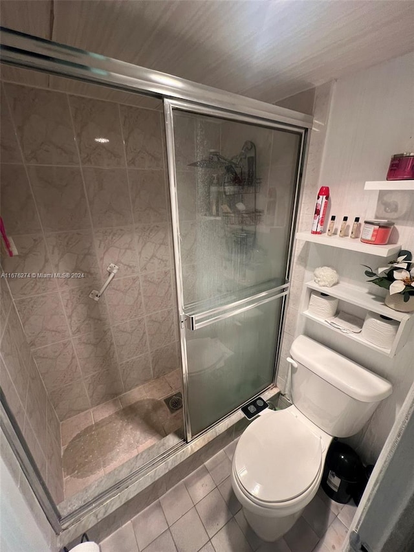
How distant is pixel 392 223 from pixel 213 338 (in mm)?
994

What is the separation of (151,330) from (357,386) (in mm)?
1421

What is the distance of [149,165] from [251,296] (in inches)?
42.3

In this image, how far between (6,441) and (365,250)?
1.43 metres

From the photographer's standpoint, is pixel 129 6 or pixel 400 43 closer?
pixel 129 6

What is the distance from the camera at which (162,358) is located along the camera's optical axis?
197 cm

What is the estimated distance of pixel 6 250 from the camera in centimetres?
115

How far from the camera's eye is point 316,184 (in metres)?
1.19

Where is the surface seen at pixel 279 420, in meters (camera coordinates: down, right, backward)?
(0.79, 0.40, -1.22)

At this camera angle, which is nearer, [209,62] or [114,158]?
[209,62]

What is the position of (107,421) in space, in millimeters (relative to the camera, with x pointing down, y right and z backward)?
(1078, -740, -1646)

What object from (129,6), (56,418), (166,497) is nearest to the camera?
(129,6)

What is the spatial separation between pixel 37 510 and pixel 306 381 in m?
1.28

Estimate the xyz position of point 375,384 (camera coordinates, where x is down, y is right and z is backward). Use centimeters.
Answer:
(51, 80, -105)

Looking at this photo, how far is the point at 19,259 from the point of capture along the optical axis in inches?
48.2

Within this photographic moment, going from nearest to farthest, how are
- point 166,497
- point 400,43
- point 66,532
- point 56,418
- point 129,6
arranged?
point 129,6, point 400,43, point 66,532, point 166,497, point 56,418

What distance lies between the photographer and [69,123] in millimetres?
1190

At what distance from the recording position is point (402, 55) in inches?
33.0

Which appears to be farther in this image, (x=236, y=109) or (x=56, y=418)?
(x=56, y=418)

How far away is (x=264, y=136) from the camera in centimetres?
110

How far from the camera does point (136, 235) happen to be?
1558 millimetres

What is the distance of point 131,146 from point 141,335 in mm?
1358

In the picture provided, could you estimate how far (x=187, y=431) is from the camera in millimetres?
1293
